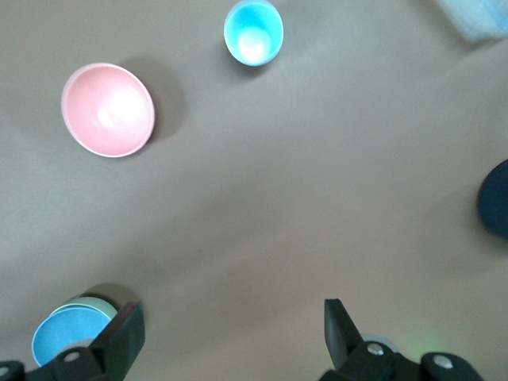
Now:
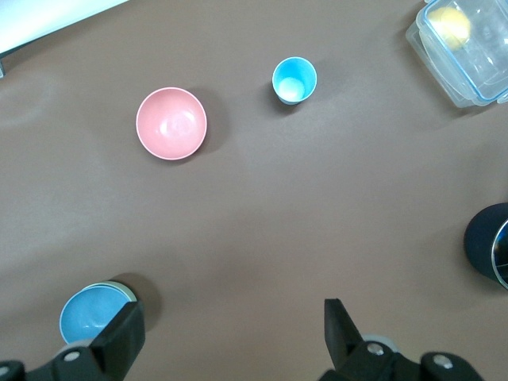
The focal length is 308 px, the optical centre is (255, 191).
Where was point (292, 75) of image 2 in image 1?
[252, 24]
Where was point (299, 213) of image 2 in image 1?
[283, 196]
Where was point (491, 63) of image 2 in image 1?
out of view
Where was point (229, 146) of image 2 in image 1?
[189, 127]
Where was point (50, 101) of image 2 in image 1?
out of view
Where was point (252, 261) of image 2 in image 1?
[236, 255]
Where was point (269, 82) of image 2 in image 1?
[223, 40]
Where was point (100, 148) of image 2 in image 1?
[34, 149]
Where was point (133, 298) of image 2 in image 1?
[113, 313]
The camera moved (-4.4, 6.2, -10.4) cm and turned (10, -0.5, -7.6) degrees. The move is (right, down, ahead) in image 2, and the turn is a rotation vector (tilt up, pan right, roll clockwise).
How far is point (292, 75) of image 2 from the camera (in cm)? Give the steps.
Same point in image 1: (252, 24)
Lens distortion: small
Corrected for the turn = (252, 24) rotated by (-10, 0.5, 7.6) degrees = (272, 89)
Disparity in x = 272 − 292 = -20 px
Pixels from centre = 272 − 255 = 17 px
Depth = (focal length × move right − pixels from centre × move ahead) / disparity = (308 × (-4.4) − 17 × (-10.4)) / (-20) = (-1355.2 − (-176.8)) / (-20) = -1178.4 / (-20) = 58.9 cm
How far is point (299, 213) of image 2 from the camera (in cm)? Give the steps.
Same point in image 1: (283, 196)
Lens distortion: small
Corrected for the turn = (283, 196) rotated by (-10, 0.5, 7.6) degrees = (282, 254)
Disparity in y = 254 − 213 = 41 px
Pixels from centre = 254 − 191 = 63 px
Depth = (focal length × move down − pixels from centre × move ahead) / disparity = (308 × 6.2 − 63 × (-10.4)) / 41 = (1909.6 − (-655.2)) / 41 = 2564.8 / 41 = 62.6 cm
